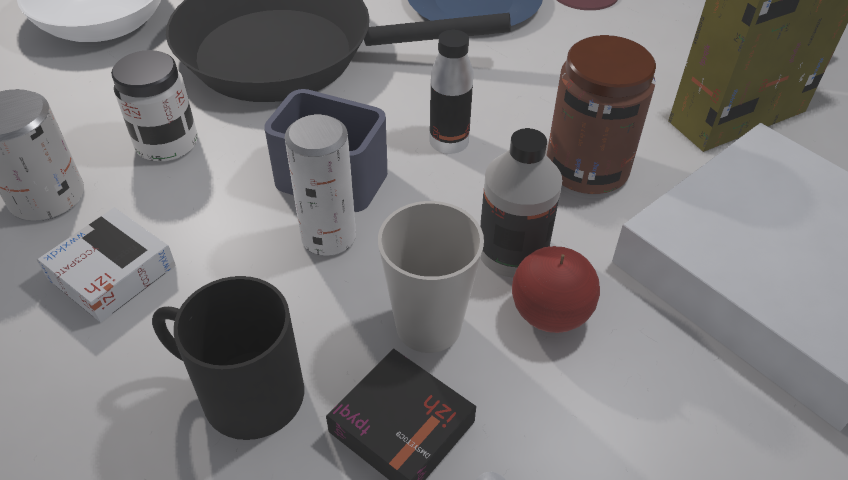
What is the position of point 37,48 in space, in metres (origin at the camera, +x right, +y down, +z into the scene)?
(-0.479, -0.237, 0.956)

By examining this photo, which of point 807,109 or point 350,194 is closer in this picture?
point 350,194

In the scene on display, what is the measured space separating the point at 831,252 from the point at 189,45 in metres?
0.735

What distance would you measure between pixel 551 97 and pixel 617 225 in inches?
8.20

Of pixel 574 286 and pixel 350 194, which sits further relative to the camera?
pixel 350 194

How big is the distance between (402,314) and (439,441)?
0.349 feet

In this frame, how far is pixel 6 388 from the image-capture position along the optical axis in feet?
2.084

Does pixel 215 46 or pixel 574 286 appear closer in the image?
pixel 574 286

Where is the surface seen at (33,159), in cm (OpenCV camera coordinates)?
(-35.8, -7.4, 70.7)

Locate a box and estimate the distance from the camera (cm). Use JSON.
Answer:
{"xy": [107, 263], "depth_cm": 68.7}

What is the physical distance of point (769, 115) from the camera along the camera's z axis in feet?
2.796

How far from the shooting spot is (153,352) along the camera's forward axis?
2.165ft

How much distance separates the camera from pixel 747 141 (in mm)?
771

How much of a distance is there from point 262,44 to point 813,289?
676mm

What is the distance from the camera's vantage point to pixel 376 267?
72.6cm

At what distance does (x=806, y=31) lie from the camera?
0.773 meters

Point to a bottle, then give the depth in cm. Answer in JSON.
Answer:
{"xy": [451, 93], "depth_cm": 77.3}

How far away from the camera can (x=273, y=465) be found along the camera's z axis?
1.944 feet

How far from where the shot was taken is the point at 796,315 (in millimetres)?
628
